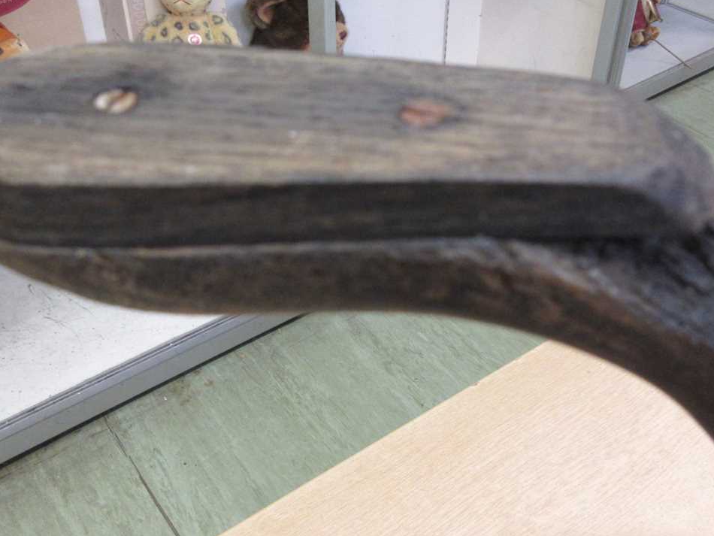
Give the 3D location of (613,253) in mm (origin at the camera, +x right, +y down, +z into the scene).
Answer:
(80, -5, 263)

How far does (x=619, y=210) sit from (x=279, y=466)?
4.18ft

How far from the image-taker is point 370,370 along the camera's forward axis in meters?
1.61

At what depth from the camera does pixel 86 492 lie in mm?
1417

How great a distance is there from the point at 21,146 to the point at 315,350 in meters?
1.42

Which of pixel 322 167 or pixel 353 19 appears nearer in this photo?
pixel 322 167

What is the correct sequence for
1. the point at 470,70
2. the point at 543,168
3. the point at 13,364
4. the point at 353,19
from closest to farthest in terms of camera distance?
the point at 543,168 < the point at 470,70 < the point at 13,364 < the point at 353,19

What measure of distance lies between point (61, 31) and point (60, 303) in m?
0.55

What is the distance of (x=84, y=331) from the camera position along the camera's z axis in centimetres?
159

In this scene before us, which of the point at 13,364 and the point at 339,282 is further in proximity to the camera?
the point at 13,364

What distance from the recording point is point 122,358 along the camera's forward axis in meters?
1.54

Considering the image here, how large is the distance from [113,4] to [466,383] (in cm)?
92

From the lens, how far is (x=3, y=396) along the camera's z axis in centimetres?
146

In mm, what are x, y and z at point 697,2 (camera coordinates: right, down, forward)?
(1124, -877, 2738)

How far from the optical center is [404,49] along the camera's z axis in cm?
206

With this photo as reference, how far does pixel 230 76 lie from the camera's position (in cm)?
27

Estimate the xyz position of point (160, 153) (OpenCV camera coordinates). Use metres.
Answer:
(-0.06, -0.03, 0.24)

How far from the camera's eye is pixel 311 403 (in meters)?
1.55

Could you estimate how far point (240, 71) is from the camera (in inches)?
10.9

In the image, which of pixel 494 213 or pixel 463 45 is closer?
pixel 494 213

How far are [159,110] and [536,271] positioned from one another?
125mm

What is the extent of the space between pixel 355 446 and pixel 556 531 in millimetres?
719

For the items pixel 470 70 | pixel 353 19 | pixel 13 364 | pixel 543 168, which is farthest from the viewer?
pixel 353 19
